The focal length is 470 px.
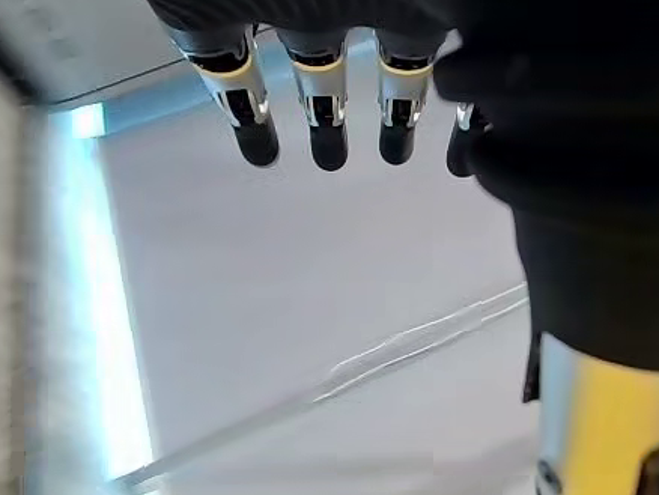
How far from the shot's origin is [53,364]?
1.144 meters

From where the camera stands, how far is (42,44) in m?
1.527

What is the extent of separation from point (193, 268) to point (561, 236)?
1.396m

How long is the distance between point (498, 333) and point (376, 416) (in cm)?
35.2

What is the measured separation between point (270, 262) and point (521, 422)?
76.1 cm

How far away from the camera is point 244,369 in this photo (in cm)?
122.4

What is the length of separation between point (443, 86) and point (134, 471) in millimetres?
1343

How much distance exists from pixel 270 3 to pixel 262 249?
1.292m

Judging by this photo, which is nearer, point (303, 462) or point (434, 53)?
point (434, 53)

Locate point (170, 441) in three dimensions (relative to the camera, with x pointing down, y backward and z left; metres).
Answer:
(0.494, -1.178, 0.401)

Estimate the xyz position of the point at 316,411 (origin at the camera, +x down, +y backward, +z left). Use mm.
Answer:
(405, -1133, 30)

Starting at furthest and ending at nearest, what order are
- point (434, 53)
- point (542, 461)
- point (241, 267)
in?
point (241, 267) > point (434, 53) > point (542, 461)

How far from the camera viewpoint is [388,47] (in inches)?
5.59

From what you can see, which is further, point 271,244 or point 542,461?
point 271,244

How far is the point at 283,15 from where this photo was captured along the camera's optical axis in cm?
8.6

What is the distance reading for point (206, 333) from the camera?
50.80 inches

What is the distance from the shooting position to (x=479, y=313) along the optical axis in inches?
44.52

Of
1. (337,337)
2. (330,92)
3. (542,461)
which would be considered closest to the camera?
(542,461)

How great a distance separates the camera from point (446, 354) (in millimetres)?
1110

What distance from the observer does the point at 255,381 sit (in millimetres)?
1204

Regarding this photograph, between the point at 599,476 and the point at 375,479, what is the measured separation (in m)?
1.081

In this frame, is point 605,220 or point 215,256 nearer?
point 605,220

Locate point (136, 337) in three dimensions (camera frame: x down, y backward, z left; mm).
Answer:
(255, -1324, 537)
